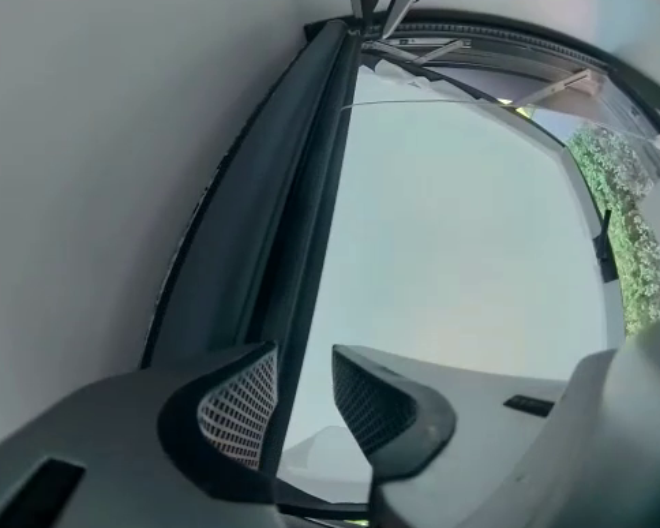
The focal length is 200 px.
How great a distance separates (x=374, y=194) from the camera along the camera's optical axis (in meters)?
0.291

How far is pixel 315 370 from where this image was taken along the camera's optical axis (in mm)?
215

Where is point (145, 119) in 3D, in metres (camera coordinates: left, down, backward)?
(0.169, -0.130, -0.117)

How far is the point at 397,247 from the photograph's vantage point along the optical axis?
268 mm

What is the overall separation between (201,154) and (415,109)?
0.448 metres

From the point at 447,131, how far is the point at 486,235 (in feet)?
0.808

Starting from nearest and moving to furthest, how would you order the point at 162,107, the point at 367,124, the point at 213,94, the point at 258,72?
1. the point at 162,107
2. the point at 213,94
3. the point at 258,72
4. the point at 367,124

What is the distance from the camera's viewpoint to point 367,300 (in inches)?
9.61

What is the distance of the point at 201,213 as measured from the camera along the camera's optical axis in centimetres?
21.0

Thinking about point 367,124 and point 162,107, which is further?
point 367,124

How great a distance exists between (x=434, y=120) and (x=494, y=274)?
1.122 ft

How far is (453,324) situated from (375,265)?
126mm

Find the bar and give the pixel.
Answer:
(296, 193)

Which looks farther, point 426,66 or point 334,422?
point 426,66

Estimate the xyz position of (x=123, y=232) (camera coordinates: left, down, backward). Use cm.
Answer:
(17.9, -2.3, -12.8)

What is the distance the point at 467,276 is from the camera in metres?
0.266

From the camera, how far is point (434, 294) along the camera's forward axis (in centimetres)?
25.4

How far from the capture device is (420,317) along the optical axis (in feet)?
0.801
